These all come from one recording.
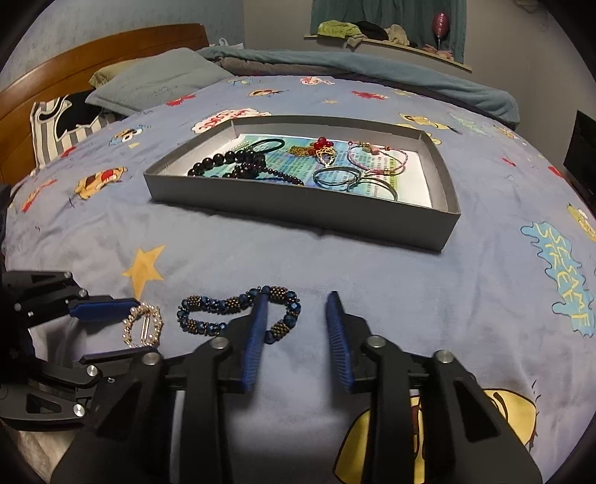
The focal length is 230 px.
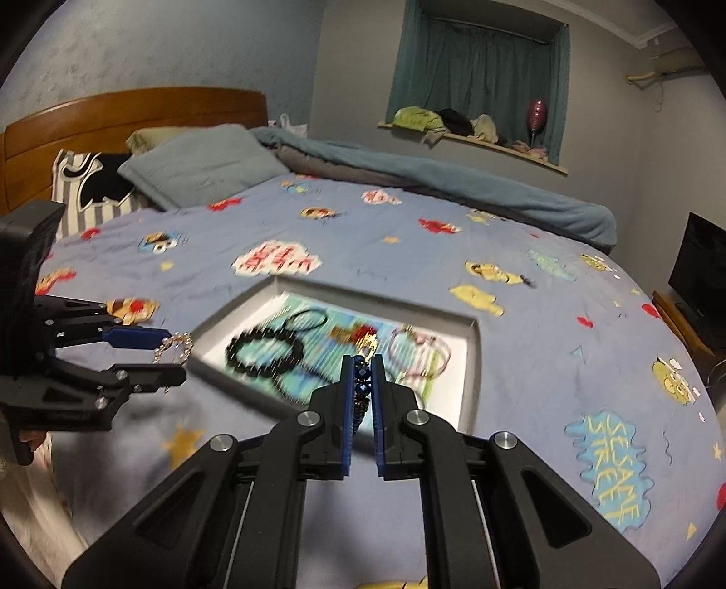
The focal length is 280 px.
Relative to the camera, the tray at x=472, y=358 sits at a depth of 11.3in.
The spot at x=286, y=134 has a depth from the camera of 49.6in.
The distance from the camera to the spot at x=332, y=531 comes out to 5.7in.
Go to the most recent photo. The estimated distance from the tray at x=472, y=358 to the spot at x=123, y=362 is 16.2in.
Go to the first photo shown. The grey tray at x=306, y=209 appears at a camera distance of 6.3in.
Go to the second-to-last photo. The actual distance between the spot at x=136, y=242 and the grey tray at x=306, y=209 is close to 6.0in.
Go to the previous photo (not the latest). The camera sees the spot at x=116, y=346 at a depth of 4.4in.
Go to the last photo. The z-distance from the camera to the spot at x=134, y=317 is 12.2in.
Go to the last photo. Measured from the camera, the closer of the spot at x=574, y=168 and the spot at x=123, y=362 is the spot at x=123, y=362.
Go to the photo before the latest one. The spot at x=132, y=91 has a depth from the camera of 22.3in.
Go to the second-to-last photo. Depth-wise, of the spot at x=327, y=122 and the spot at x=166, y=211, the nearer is the spot at x=166, y=211.
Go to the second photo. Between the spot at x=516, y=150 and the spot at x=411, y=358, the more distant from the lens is the spot at x=516, y=150.
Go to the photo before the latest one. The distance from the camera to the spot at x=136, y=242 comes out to 6.7in.
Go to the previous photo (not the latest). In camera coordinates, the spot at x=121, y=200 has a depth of 8.7in.
